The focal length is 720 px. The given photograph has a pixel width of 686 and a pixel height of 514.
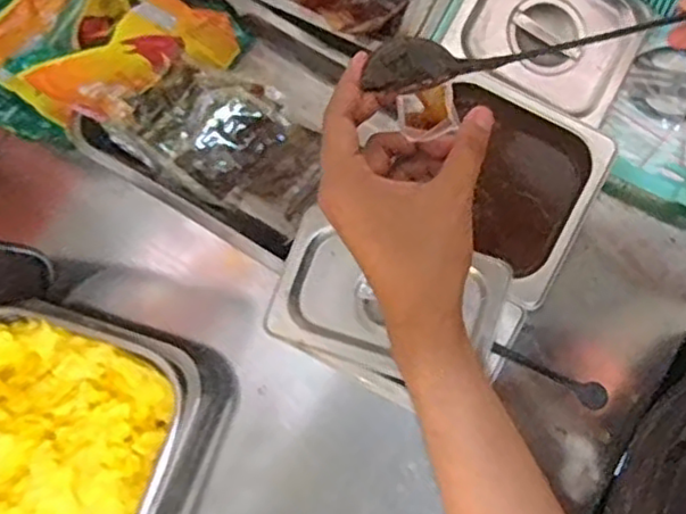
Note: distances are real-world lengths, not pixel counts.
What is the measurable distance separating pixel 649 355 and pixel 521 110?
0.252 m

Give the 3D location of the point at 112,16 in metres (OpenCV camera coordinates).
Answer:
(-0.199, -0.220, 0.698)

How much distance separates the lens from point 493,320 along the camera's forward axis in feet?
1.846

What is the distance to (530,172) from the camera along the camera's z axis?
1.878 ft

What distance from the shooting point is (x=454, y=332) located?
0.394m

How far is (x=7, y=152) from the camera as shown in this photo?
80.6 centimetres

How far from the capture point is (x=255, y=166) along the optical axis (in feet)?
2.338

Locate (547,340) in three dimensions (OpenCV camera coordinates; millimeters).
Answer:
(189, 77, 643)

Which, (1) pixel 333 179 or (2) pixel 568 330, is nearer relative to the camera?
(1) pixel 333 179

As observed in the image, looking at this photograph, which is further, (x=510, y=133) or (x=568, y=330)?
(x=568, y=330)

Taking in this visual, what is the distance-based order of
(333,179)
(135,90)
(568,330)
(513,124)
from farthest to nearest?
(135,90) → (568,330) → (513,124) → (333,179)

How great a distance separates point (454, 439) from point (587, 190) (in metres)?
0.275

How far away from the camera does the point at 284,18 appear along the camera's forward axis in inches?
27.45

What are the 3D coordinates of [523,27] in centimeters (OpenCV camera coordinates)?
(17.2, -21.9, 64.9)

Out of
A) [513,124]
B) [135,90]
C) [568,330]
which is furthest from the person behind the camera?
[135,90]

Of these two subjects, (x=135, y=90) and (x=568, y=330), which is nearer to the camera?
(x=568, y=330)

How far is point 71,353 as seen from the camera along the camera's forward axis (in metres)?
0.668

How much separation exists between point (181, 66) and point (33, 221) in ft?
0.855

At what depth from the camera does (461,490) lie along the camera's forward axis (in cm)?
38.0

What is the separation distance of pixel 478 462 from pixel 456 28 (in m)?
0.410

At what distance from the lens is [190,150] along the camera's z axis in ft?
2.326

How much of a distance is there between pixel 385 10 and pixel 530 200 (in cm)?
26.2

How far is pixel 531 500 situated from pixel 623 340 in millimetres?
295
